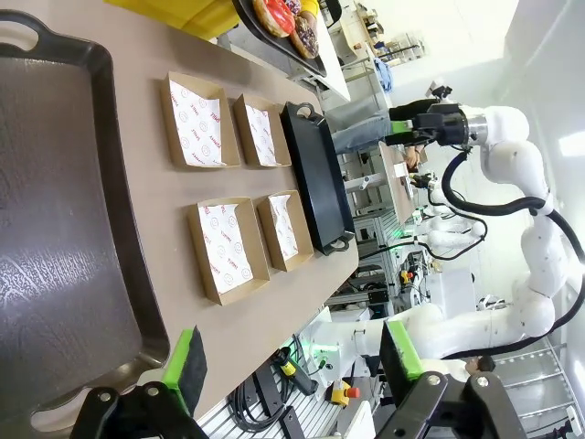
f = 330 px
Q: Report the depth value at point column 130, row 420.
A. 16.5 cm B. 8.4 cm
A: B
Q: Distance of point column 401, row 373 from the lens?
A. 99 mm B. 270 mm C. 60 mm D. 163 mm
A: A
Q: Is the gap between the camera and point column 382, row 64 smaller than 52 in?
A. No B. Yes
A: A
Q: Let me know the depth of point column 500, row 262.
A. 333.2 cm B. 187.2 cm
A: A
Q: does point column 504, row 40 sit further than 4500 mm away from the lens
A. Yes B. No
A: B
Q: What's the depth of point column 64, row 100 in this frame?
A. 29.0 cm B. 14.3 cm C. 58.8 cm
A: A
